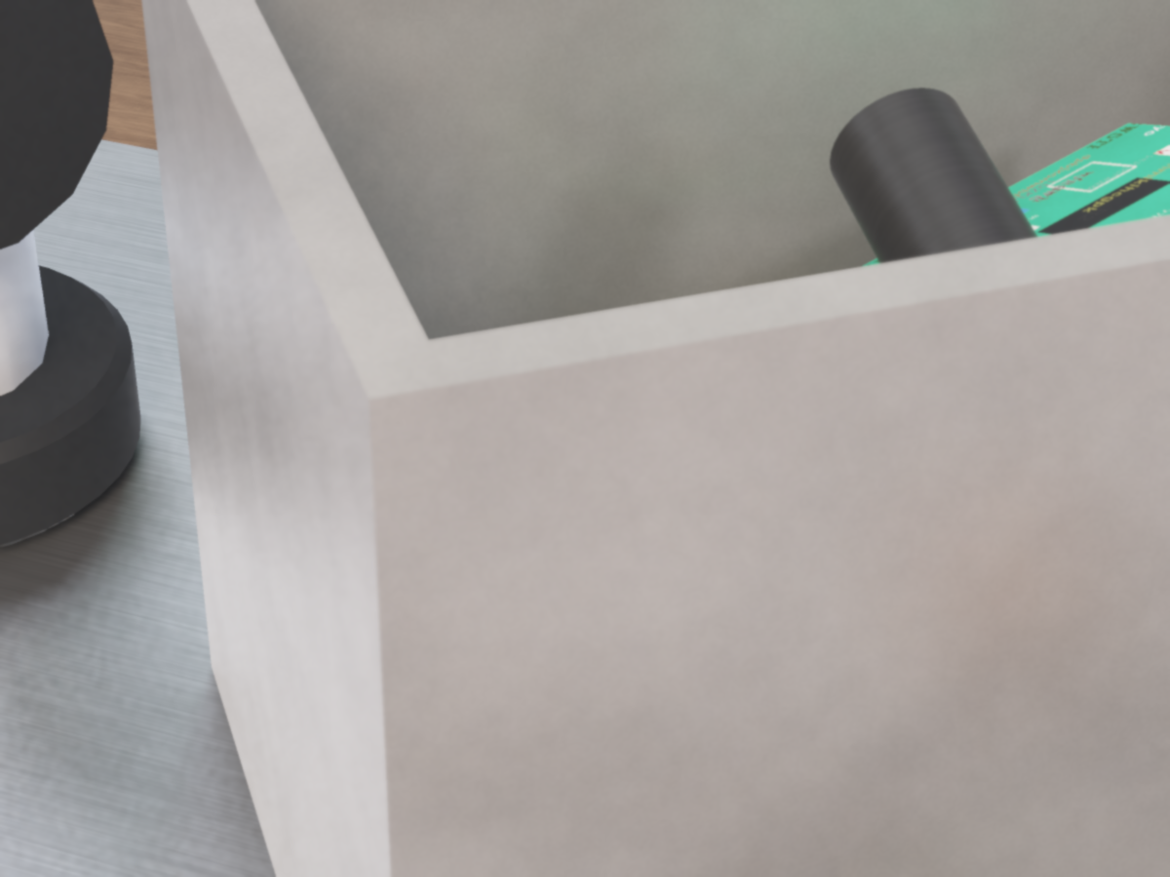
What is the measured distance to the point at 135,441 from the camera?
66.6cm

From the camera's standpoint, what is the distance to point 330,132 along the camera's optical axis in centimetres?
50.3

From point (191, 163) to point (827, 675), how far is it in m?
0.171

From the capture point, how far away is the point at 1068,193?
1.656ft

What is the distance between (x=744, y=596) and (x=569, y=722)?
35 millimetres

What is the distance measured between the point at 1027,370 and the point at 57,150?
32.4 centimetres

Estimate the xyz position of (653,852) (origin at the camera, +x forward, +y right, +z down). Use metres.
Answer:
(0.389, 0.012, 0.072)

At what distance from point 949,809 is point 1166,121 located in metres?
0.243

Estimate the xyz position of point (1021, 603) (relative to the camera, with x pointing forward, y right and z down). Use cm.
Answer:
(38.4, 7.4, 2.8)

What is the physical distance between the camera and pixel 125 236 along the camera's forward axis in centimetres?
77.4

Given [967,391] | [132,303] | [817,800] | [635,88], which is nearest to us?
[967,391]

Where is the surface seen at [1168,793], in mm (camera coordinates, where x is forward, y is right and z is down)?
(428, 111, 68)

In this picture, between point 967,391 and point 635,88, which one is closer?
point 967,391

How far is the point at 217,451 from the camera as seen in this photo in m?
0.497

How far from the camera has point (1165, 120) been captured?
0.581 meters

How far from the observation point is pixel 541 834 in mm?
377

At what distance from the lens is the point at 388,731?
1.155 ft

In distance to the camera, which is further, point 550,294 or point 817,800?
point 550,294

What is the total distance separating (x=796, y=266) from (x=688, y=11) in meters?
0.081

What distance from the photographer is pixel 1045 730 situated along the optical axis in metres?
0.405

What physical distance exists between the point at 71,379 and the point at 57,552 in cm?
5.0

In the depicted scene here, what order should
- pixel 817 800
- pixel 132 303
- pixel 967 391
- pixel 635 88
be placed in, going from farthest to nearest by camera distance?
pixel 132 303
pixel 635 88
pixel 817 800
pixel 967 391

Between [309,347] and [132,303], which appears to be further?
[132,303]
